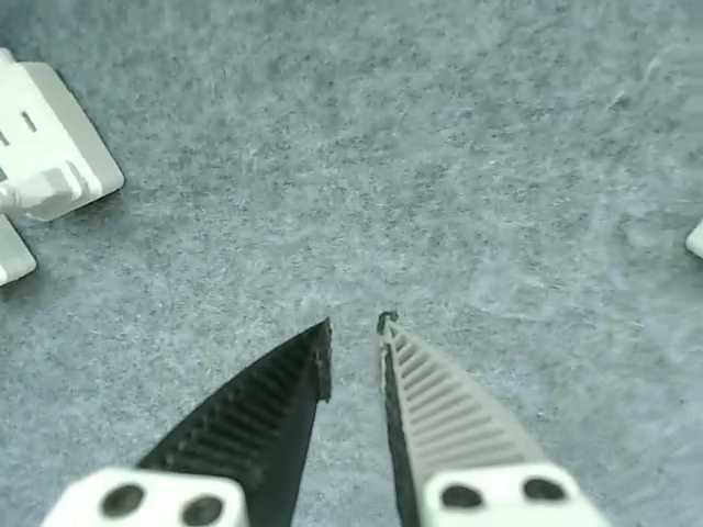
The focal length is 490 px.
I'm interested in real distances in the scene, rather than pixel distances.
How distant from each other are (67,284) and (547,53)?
204 millimetres

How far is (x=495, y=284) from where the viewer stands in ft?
0.642

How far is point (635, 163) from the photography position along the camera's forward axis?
0.176 meters

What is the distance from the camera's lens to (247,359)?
0.216 meters

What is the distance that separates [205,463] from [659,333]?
0.616 ft

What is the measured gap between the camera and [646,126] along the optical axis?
171 mm

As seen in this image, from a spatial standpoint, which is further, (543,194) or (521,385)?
(521,385)

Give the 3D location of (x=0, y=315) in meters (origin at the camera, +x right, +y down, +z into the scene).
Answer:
(-0.152, 0.023, 0.215)

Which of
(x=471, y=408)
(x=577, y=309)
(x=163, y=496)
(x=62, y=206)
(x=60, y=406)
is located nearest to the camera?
(x=163, y=496)

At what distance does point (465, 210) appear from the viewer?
0.185 m

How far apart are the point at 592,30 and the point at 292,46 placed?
98mm

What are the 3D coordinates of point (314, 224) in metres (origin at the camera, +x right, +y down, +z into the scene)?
(-0.014, -0.015, 0.191)

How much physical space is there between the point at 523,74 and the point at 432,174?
0.144ft

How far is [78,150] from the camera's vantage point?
168 mm

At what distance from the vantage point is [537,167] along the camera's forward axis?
0.178 meters

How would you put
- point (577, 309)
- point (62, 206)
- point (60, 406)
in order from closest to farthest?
point (62, 206) < point (577, 309) < point (60, 406)

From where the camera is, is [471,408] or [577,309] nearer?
[471,408]

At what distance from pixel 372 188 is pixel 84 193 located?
0.328ft

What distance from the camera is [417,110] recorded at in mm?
173

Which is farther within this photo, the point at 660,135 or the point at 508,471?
the point at 660,135

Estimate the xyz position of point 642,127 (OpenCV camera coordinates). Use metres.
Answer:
(0.100, -0.046, 0.171)

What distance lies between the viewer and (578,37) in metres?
0.162

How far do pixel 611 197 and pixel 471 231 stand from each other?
51mm
